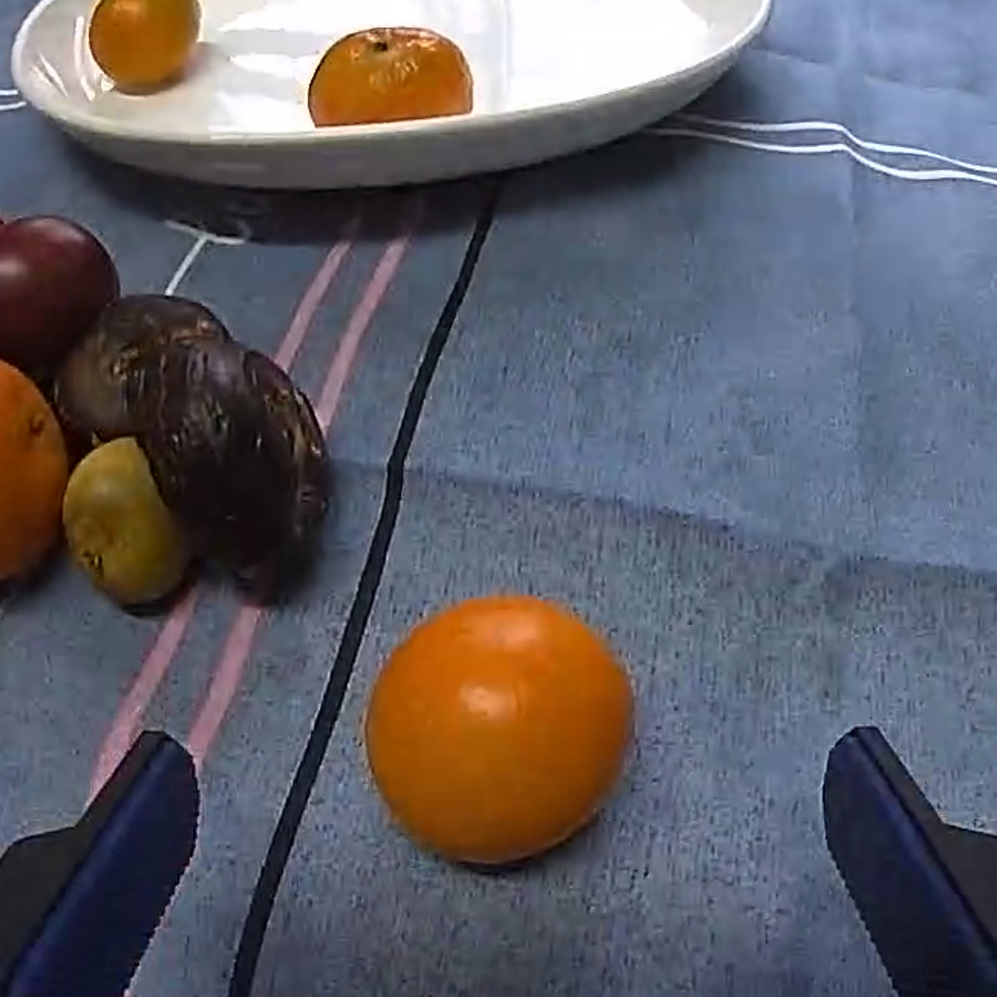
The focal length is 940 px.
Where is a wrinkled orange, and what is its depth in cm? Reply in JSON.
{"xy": [495, 723], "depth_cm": 12.0}
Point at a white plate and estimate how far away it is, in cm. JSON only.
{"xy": [588, 11], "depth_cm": 31.2}
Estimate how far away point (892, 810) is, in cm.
9.1
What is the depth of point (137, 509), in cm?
15.6
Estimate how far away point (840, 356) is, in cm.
20.3
